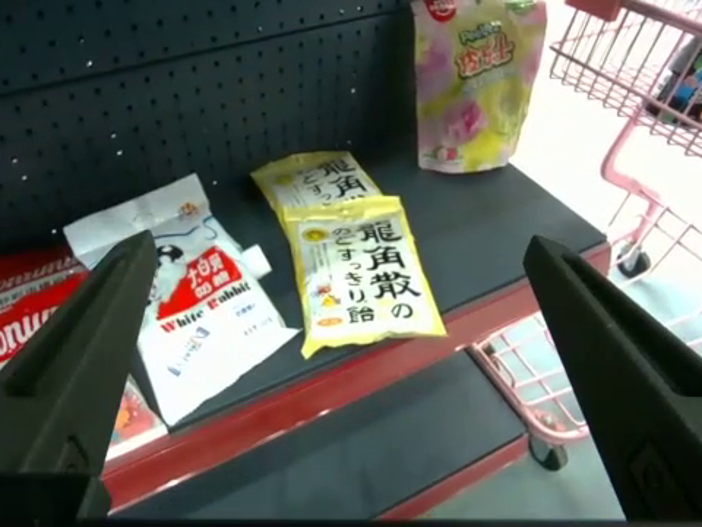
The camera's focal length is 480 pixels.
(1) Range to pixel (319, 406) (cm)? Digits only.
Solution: 43.6
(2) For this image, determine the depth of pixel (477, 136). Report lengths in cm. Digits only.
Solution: 60.3
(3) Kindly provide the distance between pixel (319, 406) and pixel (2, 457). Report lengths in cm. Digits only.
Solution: 38.9
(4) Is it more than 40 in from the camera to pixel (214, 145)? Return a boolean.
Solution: false
